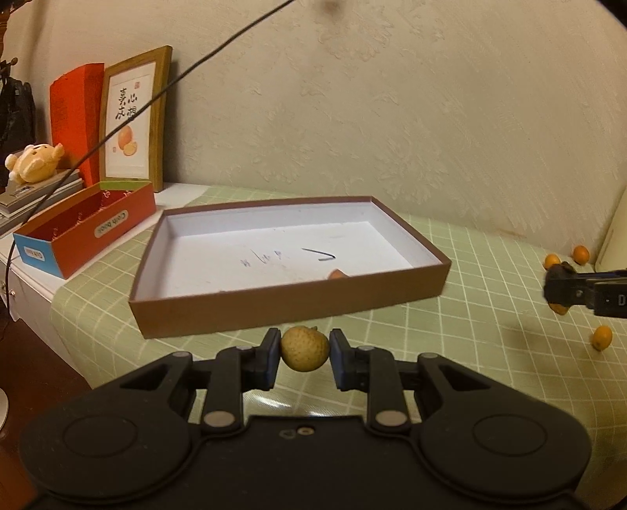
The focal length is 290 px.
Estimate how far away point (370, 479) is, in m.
0.043
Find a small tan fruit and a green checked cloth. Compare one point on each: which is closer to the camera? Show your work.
Small tan fruit: pixel (303, 346), depth ≈ 13.4 cm
Green checked cloth: pixel (490, 321), depth ≈ 28.2 cm
Depths: 13.4 < 28.2
Closer to the camera: small tan fruit
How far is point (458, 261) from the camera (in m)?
0.392
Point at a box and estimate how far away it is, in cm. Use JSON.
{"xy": [245, 264], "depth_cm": 35.5}
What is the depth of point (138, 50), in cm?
49.8
